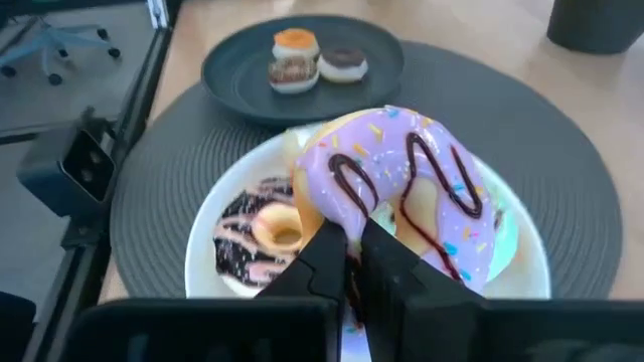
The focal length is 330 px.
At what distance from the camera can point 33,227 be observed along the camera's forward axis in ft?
4.747

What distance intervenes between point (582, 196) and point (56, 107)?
2.679 meters

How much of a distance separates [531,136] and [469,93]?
0.072 meters

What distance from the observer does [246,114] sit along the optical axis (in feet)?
0.875

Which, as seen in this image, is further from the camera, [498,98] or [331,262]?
[498,98]

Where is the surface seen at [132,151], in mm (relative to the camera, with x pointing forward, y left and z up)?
(283, 165, 26)

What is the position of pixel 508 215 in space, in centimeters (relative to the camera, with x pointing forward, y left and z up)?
(18.0, -10.4, -1.9)

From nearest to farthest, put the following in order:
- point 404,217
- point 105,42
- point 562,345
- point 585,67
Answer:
point 562,345
point 404,217
point 585,67
point 105,42

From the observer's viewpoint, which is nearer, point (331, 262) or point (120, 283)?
point (331, 262)

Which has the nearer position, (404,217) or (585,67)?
(404,217)

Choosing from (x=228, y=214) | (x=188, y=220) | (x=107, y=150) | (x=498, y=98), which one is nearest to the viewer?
(x=228, y=214)

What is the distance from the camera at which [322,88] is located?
0.319 metres

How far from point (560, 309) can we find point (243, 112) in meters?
0.259

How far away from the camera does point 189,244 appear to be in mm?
185

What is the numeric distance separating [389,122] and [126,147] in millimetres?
258

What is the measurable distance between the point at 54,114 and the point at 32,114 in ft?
0.508

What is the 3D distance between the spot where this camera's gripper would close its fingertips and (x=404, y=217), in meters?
0.026

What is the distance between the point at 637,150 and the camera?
0.253 meters

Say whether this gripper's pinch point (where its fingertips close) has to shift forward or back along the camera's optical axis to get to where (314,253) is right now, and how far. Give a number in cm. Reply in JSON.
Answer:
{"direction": "back", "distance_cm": 3.4}

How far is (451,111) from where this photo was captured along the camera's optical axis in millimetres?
295

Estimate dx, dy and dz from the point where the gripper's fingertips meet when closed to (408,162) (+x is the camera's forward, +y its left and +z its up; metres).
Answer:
(0.009, -0.021, 0.025)

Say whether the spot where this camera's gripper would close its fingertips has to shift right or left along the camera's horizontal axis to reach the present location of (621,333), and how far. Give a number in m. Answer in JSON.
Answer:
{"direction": "right", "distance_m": 0.022}

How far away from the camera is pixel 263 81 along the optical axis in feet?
1.088

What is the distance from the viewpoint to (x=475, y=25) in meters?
0.408

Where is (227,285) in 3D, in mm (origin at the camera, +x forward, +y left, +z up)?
(164, 47, -53)

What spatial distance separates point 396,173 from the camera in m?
0.116

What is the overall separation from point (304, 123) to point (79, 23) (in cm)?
352.5
